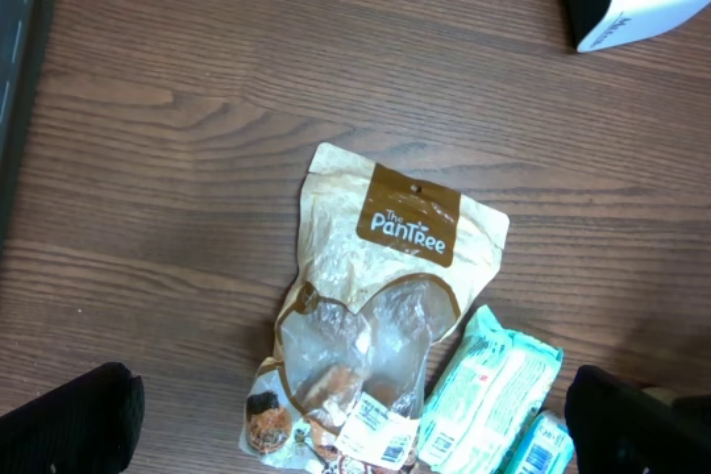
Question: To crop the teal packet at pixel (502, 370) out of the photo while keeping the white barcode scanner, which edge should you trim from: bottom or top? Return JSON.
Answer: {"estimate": "bottom"}

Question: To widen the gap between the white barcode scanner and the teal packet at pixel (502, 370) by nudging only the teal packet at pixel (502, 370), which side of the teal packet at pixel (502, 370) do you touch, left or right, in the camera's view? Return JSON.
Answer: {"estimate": "right"}

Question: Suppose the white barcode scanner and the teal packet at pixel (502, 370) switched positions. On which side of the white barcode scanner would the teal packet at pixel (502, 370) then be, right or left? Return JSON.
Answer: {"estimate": "right"}

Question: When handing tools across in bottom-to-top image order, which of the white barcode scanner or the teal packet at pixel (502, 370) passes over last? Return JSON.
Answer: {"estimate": "the white barcode scanner"}

